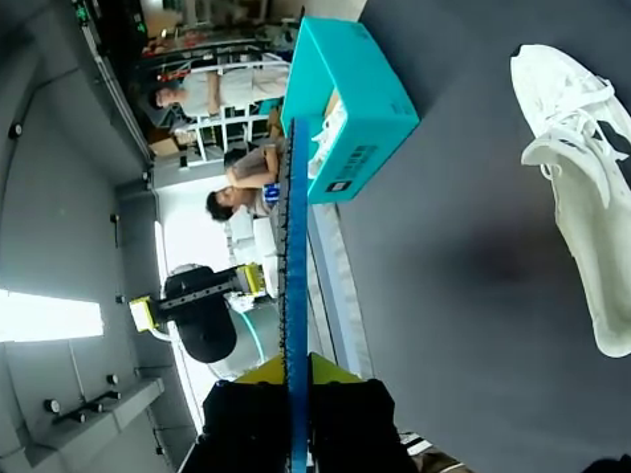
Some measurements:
[request] How far apart are point 150,77 and point 161,437 in real space, point to point?
[A] 581 cm [B] 1061 cm [C] 318 cm [D] 174 cm
[reply] [A]
[request] Tell me which of point 485,251 and point 150,77 sits nearer to the lens.
[A] point 150,77 [B] point 485,251
[reply] [B]
[request] Need depth of point 114,289 from the camera.
[A] 374 cm [B] 764 cm
[reply] [A]
[request] distance from camera to point 385,319?
[A] 292 cm [B] 608 cm [C] 67 cm [D] 140 cm
[reply] [C]
[request] Which of point 228,36 and point 162,138 is the camera farther from?
[A] point 162,138 [B] point 228,36
[reply] [A]
[request] what is distance between point 385,319 and point 114,289
[A] 740 cm [B] 473 cm
[reply] [B]
[request] What's the camera's distance to point 161,437?
[A] 196 cm [B] 354 cm [C] 637 cm
[reply] [B]
